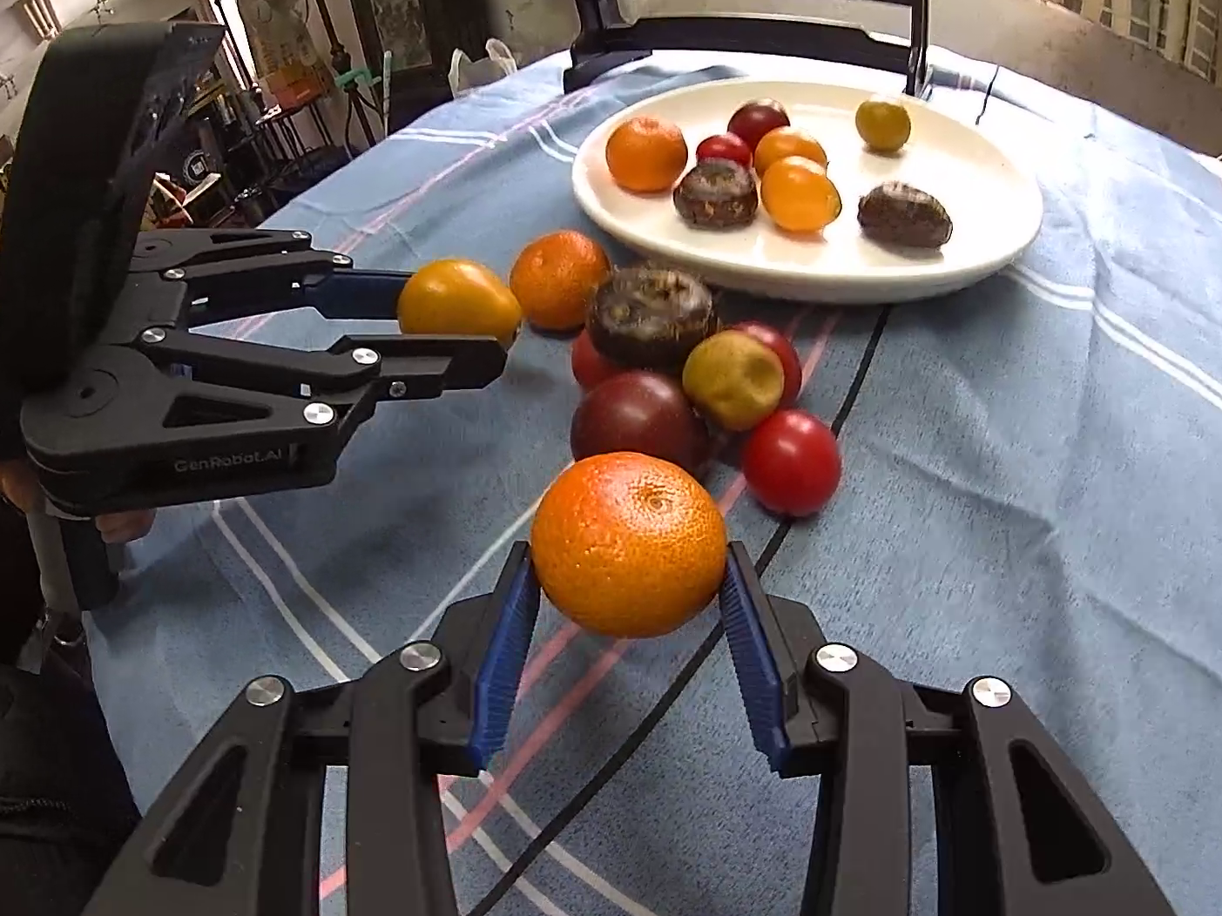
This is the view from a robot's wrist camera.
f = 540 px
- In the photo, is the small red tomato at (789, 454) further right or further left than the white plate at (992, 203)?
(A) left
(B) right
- (A)
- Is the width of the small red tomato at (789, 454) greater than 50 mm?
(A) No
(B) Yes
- (A)
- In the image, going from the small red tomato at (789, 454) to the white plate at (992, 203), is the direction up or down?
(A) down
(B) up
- (B)
